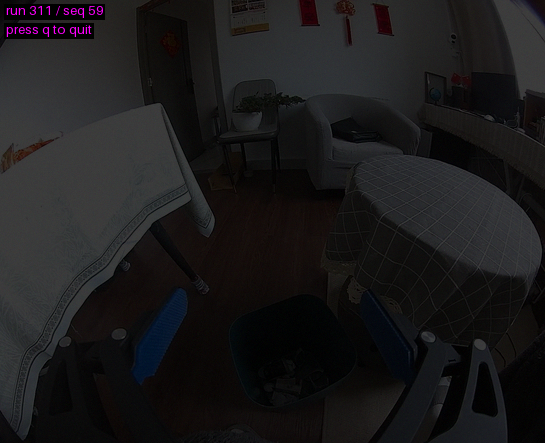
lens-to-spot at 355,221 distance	385 mm
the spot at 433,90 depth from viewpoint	1205 mm
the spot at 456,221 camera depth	260 mm
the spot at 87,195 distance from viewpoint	289 mm
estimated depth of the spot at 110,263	336 mm
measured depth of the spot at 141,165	428 mm
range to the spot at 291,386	482 mm
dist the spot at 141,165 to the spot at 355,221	477 mm
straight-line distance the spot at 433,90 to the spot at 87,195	2198 mm
